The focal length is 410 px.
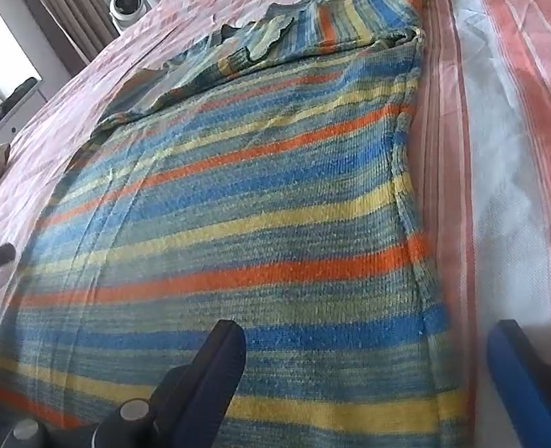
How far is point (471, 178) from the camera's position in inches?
5.53

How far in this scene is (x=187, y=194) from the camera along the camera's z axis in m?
0.232

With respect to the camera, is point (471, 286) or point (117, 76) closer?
point (471, 286)

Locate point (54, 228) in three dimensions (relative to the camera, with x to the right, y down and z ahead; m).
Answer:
(-0.202, 0.005, 0.329)

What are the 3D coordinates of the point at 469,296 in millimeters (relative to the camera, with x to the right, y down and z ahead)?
(58, 23, 113)

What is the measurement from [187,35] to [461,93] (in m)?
0.568

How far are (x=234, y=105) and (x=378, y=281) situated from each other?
0.198 metres

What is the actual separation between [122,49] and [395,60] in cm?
100.1

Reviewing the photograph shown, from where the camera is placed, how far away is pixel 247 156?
0.227 m

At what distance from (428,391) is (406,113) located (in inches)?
5.13

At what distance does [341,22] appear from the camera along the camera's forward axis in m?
0.326

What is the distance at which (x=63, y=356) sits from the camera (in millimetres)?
210

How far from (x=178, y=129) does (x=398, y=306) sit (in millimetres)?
237

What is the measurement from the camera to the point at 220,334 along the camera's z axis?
10.5cm

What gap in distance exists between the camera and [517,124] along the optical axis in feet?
0.478

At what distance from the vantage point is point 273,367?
0.136m

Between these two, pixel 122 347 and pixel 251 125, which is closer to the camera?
pixel 122 347

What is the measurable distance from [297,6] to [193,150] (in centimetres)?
26.1

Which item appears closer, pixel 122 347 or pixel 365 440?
pixel 365 440

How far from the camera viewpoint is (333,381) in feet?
0.397

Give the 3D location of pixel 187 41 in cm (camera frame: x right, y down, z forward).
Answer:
(-14.8, -27.8, 58.1)

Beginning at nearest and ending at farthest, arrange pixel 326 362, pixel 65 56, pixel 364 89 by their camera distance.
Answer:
pixel 326 362, pixel 364 89, pixel 65 56

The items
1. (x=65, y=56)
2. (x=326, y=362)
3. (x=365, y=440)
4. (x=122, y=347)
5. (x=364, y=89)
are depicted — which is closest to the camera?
(x=365, y=440)
